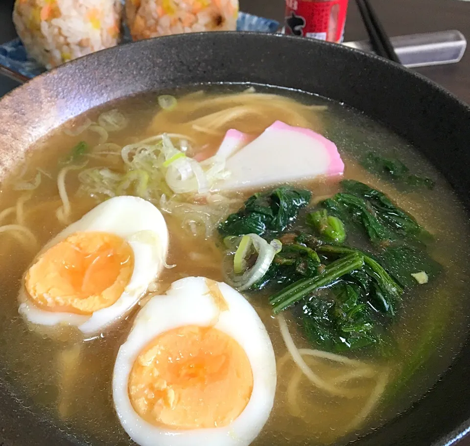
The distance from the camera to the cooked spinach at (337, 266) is 21.3 cm.
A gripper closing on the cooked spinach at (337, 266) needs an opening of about 5.9 cm.
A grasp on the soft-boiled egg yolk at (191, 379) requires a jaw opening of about 3.4 cm.
